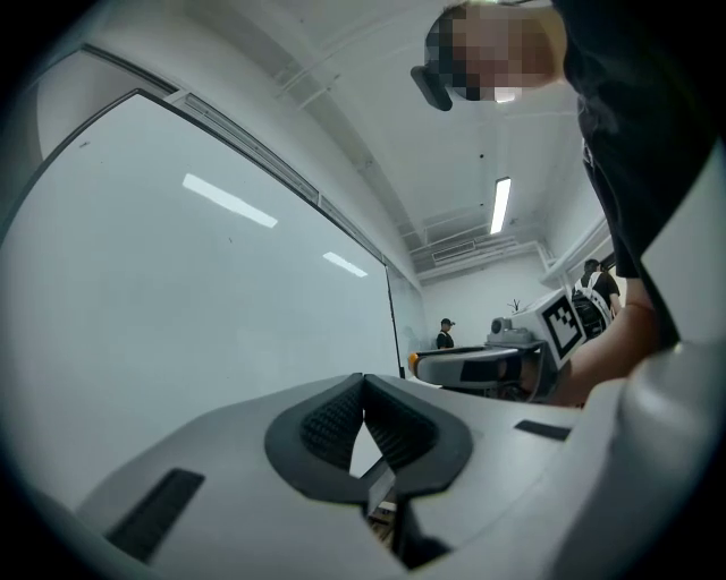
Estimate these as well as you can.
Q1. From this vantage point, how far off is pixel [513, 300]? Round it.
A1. ~3.01 m

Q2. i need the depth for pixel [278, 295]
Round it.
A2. ~0.35 m

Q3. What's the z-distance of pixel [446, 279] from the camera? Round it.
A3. ~3.88 m

